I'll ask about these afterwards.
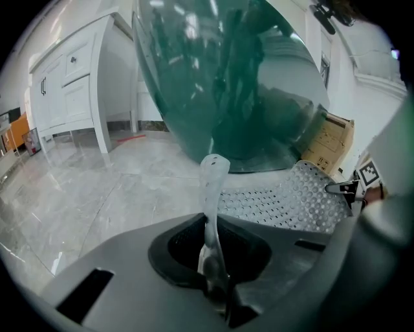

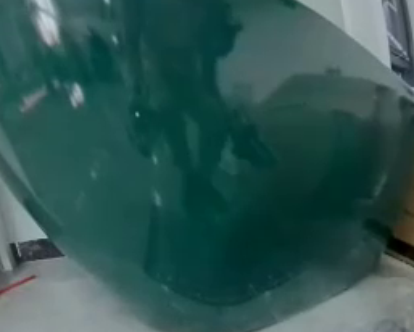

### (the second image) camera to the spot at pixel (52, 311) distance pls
It's 467 millimetres away.

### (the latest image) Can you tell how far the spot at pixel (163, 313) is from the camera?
That's 400 millimetres.

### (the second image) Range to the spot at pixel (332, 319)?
Roughly 485 millimetres from the viewpoint.

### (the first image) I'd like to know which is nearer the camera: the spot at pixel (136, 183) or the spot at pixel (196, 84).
It looks like the spot at pixel (196, 84) is nearer.

